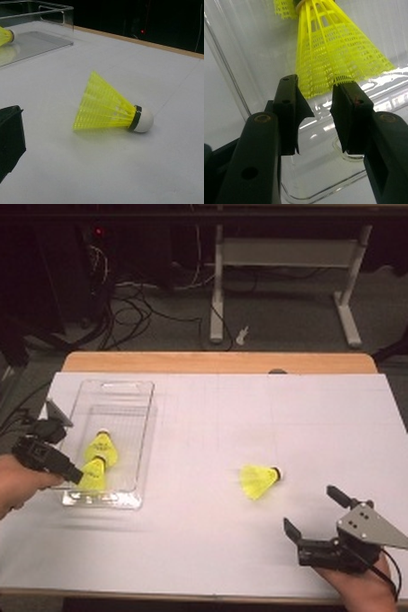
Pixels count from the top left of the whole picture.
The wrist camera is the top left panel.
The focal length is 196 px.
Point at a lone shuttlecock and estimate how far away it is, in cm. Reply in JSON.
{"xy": [111, 109], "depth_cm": 19.2}
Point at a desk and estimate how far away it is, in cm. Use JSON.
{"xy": [190, 83], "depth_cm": 31.0}
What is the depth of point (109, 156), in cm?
18.3
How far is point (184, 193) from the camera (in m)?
0.156
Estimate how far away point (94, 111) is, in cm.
18.8
